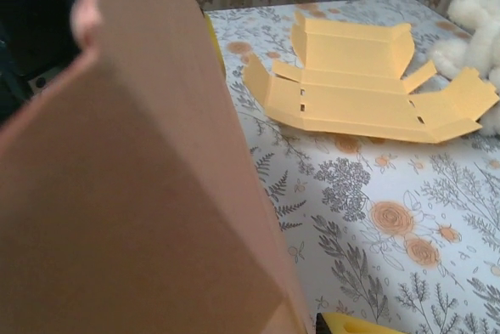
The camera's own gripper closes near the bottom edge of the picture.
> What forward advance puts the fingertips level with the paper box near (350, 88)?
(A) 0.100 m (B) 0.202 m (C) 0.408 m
(C) 0.408 m
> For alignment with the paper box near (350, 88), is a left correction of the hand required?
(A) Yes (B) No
(B) No
